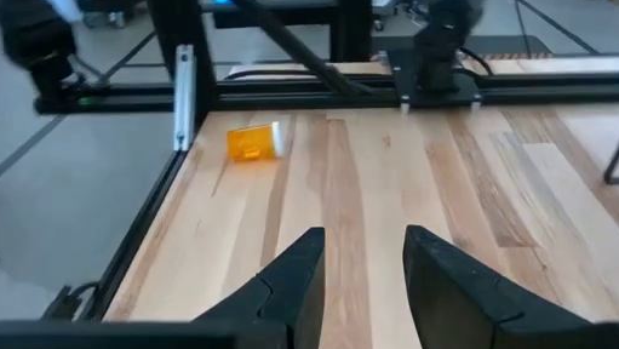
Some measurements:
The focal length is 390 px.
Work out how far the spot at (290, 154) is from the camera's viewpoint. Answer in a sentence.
Along the camera's viewing axis, the spot at (290, 154) is 0.526 meters out.

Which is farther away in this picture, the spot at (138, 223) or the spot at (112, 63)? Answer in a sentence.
Seen from the camera, of the spot at (138, 223) and the spot at (112, 63) the further one is the spot at (112, 63).

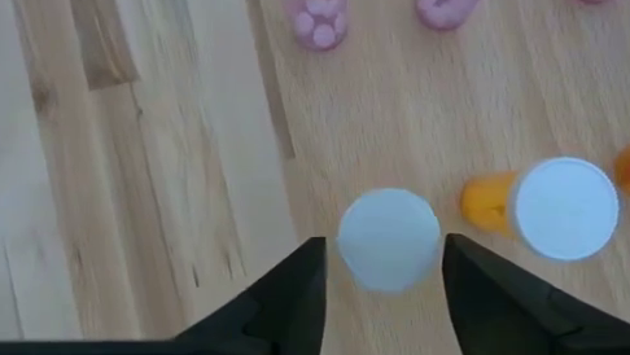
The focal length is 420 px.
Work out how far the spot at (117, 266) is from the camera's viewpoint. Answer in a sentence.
Along the camera's viewing axis, the spot at (117, 266) is 0.324 meters out.

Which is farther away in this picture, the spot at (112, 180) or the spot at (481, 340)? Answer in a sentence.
Seen from the camera, of the spot at (112, 180) and the spot at (481, 340) the further one is the spot at (112, 180).

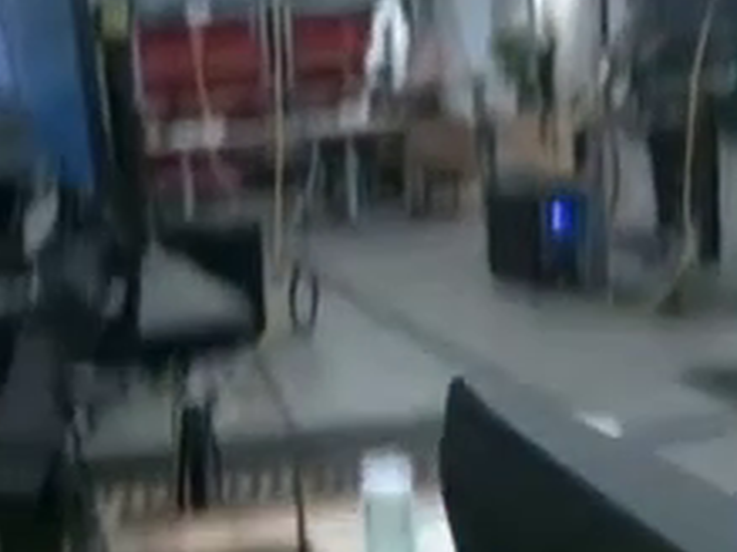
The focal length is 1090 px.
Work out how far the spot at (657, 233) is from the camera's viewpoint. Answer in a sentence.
Along the camera's viewing axis, the spot at (657, 233) is 5.189 meters out.

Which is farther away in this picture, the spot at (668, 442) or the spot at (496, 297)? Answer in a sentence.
Seen from the camera, of the spot at (668, 442) and the spot at (496, 297) the further one is the spot at (496, 297).

